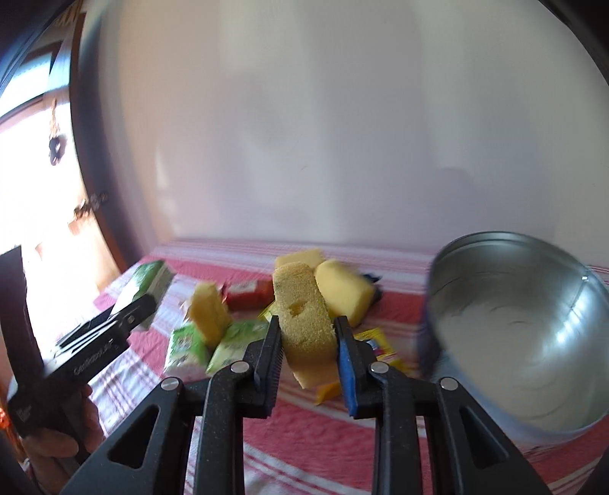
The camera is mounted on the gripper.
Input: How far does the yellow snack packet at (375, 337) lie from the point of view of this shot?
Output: 0.193 m.
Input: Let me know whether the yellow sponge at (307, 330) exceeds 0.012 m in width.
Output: Yes.
